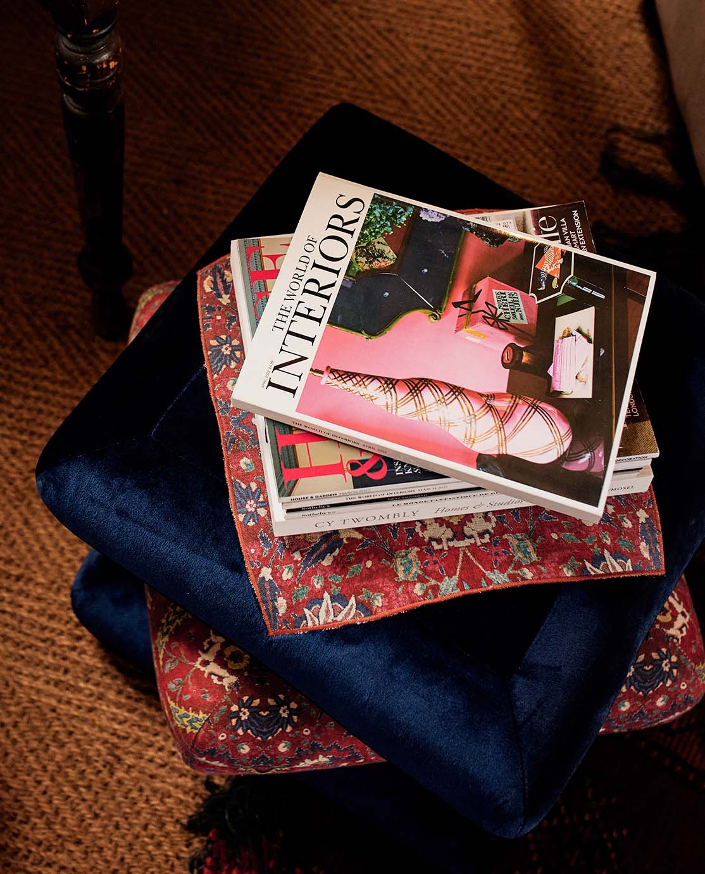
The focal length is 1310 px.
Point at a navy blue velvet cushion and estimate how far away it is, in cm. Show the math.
Location: (114, 608)
Edge pixels: (85, 558), (149, 672)
Size in pixels = √((149 - 85)² + (672 - 558)²) = 131 px
Actual size ≈ 13.0 cm
Distance = focal length × actual size / size in pixels = 1310 × 13.0 / 131 = 130.0 cm
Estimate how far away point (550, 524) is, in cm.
101.7
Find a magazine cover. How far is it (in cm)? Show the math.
Location: (449, 345)
Edge pixels: (274, 292), (627, 398)
Size in pixels = √((627 - 274)² + (398 - 292)²) = 369 px
Actual size ≈ 27.6 cm
Distance = focal length × actual size / size in pixels = 1310 × 27.6 / 369 = 98.0 cm
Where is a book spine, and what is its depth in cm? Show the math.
Location: (426, 508)
Edge pixels: (274, 527), (652, 477)
Size in pixels = √((652 - 274)² + (527 - 477)²) = 381 px
Actual size ≈ 28.7 cm
Distance = focal length × actual size / size in pixels = 1310 × 28.7 / 381 = 98.7 cm
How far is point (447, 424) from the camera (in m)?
0.953
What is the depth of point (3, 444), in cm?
144.2
